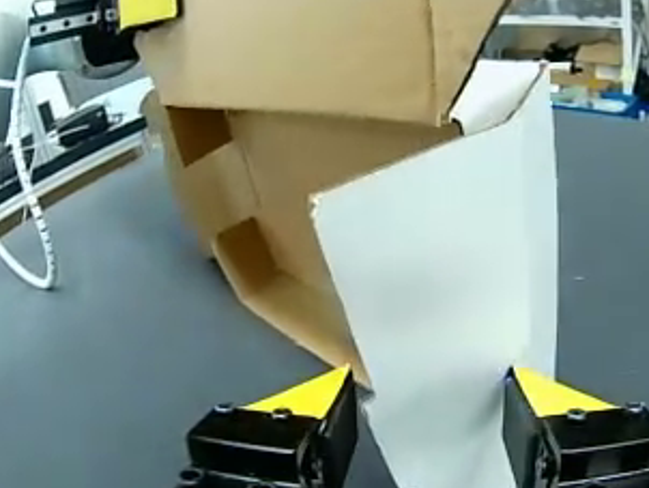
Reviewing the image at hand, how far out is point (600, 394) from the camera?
0.157m

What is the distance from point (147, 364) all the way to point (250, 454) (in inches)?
7.95

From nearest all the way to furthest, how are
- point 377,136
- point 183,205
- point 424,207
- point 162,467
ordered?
point 424,207
point 377,136
point 162,467
point 183,205

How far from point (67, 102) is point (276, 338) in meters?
2.889

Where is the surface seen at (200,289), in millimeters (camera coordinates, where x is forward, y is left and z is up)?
(316, 90, -32)

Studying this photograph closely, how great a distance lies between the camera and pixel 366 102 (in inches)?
3.97

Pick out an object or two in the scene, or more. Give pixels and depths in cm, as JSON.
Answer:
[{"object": "white sheet", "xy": [452, 278], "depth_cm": 9.6}]

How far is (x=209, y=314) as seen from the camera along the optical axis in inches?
11.27

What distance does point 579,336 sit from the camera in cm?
18.9

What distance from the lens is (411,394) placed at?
10.3 cm

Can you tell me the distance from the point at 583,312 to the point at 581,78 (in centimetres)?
253.0

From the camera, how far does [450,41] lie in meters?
0.075

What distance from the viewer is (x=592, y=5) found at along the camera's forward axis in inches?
76.80

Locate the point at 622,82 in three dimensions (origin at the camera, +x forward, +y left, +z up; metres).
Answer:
(1.946, -1.575, 0.880)

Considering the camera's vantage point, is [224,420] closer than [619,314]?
Yes

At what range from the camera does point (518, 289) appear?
0.340 ft
